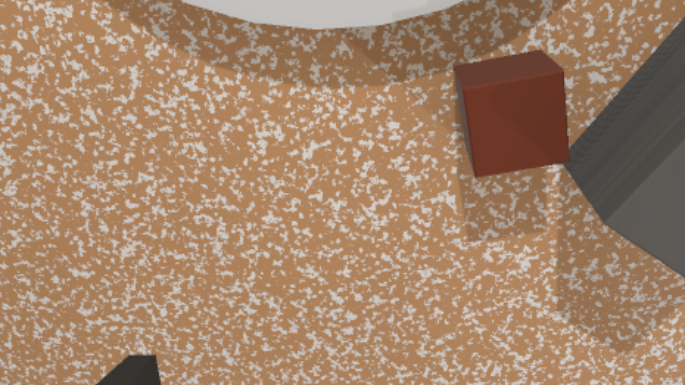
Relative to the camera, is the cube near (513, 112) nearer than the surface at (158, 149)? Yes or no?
yes
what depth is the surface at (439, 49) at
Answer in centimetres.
approximately 19.0 centimetres
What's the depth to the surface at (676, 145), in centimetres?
approximately 14.8 centimetres
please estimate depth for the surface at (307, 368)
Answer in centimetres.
approximately 25.8 centimetres
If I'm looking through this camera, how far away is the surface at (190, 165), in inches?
approximately 8.6 inches
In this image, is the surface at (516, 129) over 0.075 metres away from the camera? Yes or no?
yes
